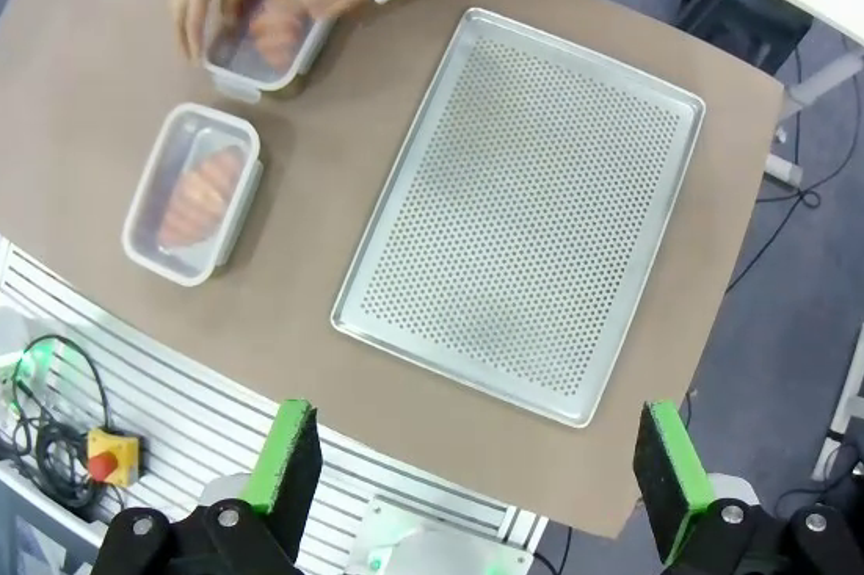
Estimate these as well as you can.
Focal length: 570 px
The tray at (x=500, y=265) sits 62.0 centimeters from the camera.
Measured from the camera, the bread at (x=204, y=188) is 60.1 centimeters away.
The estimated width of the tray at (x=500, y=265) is 30.8 centimeters.
